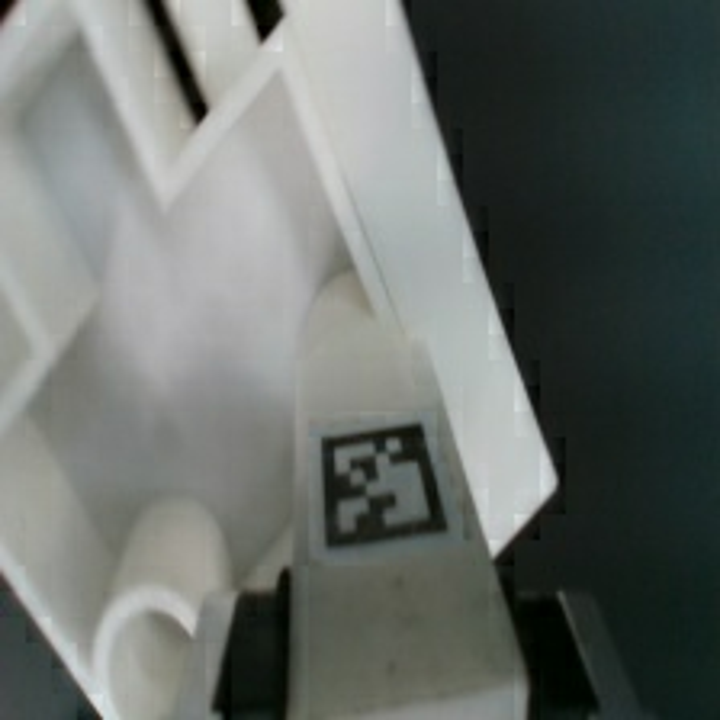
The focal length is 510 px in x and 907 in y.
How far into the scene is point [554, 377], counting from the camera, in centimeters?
Roughly 16.1 centimeters from the viewpoint.

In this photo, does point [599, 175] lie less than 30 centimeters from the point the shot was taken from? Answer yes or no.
yes

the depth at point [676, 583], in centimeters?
Roughly 18.1 centimeters.

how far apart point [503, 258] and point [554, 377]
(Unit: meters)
That's roughly 0.029 meters.

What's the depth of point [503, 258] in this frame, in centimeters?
About 15.1 centimeters from the camera.

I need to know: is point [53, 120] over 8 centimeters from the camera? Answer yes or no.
yes

